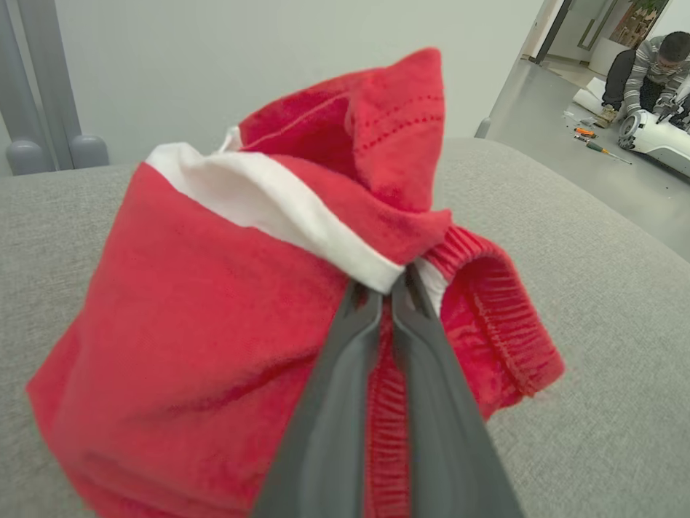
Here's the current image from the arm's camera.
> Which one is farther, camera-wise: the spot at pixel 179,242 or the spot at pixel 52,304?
the spot at pixel 52,304
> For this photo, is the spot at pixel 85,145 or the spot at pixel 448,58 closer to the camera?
the spot at pixel 85,145
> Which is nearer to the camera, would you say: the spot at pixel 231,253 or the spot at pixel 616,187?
the spot at pixel 231,253
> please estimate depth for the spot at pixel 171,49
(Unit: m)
0.480 m
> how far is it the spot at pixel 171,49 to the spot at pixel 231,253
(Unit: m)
0.506 m
